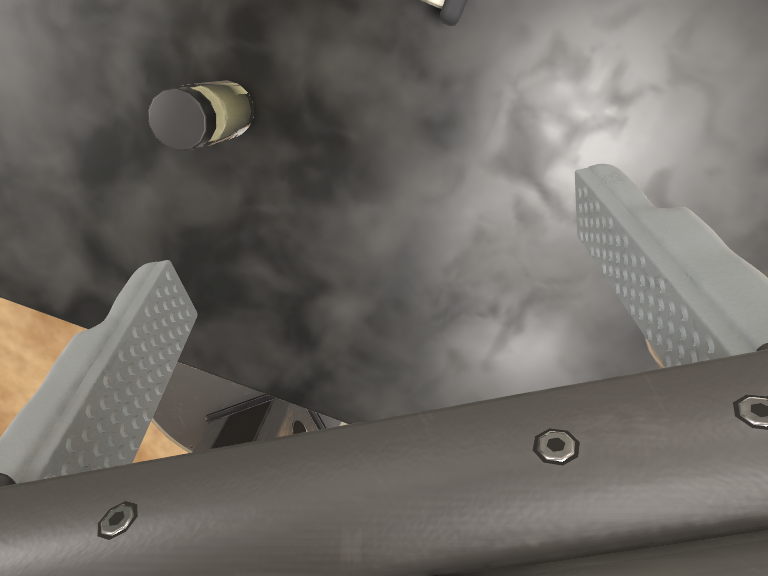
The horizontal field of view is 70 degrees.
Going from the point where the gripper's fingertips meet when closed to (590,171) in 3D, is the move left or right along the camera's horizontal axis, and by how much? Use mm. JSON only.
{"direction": "right", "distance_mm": 55}

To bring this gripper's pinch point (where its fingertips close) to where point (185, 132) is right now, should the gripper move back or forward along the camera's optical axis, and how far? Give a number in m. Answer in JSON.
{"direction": "forward", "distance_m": 0.073}

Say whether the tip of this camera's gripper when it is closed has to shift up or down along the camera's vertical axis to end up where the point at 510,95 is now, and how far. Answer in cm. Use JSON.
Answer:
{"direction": "up", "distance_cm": 8.3}

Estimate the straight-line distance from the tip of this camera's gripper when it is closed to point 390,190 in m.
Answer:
0.145

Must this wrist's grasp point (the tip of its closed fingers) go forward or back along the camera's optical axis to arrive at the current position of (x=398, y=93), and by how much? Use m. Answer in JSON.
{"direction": "forward", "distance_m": 0.120}

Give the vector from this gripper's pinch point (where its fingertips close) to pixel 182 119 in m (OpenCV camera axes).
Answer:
(-0.079, -0.057, 0.071)

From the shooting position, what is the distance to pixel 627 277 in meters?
0.117

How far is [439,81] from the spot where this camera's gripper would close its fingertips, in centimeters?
15.0

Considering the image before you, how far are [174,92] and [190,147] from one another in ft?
0.071

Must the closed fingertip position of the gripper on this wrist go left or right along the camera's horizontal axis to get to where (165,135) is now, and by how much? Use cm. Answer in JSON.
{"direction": "left", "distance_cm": 8.7}

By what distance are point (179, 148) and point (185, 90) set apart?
0.023 metres

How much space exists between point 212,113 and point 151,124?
2.5 centimetres

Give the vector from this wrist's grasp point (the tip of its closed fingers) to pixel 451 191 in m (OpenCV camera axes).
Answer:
(0.039, -0.039, 0.136)

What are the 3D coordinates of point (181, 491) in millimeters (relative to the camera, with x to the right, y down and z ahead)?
(-24, 24, 65)

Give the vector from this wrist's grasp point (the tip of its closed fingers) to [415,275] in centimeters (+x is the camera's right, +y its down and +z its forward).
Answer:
(2.1, 0.4, 15.6)

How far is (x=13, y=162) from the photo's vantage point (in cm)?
30.2

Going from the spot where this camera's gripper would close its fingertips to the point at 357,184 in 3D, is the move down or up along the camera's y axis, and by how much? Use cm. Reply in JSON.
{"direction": "up", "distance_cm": 4.4}

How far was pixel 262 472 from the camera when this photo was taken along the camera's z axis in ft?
0.211

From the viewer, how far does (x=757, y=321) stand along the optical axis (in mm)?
83

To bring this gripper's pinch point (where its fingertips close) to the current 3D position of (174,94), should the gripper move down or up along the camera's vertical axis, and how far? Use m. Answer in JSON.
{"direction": "up", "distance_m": 0.066}
